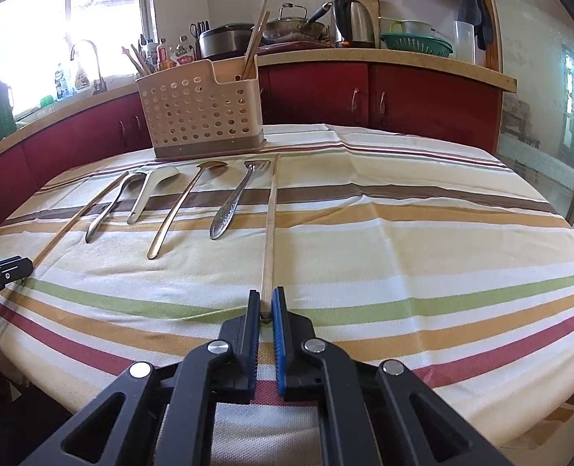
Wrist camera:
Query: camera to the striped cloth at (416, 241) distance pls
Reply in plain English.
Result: 16.6 cm from the camera.
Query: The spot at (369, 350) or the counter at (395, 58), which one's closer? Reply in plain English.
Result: Pretty sure it's the spot at (369, 350).
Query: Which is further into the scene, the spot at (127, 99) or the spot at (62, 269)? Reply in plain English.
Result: The spot at (127, 99) is farther.
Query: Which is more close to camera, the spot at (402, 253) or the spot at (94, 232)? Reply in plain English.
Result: Pretty sure it's the spot at (402, 253).
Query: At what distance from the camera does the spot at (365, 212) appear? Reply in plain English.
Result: That's 19.7 cm.
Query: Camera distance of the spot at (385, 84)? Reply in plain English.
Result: About 56.5 cm.
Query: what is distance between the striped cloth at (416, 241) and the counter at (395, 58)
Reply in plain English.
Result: It's about 59.5 cm.
